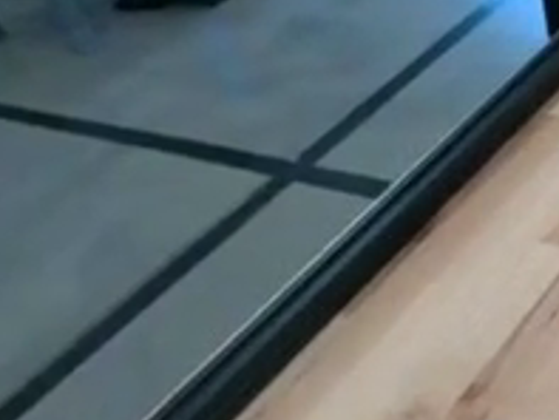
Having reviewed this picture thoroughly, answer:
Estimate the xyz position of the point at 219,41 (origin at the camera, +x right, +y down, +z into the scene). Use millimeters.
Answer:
(-171, -558, 3310)

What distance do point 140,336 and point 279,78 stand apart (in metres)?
1.125

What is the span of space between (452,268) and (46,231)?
86.48 inches

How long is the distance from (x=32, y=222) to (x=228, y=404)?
226.2 cm

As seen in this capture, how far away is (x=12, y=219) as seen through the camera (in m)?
2.686

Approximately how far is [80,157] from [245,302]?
103.8cm

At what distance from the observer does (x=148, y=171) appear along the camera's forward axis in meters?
2.674

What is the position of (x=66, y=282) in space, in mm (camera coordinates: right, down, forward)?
(-468, 174, 2328)

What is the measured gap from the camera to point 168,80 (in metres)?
3.162

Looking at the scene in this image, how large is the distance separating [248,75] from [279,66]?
97mm

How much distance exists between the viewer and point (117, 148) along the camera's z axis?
2.853 meters

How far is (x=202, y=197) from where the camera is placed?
2.456m

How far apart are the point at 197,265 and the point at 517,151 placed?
168.1cm

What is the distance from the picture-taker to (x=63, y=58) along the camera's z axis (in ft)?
11.826

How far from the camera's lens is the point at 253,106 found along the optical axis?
281.4 cm

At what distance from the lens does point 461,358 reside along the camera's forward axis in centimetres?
42.1

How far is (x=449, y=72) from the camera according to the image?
260.2cm

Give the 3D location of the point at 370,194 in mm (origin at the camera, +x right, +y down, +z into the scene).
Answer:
(218, -38, 2206)
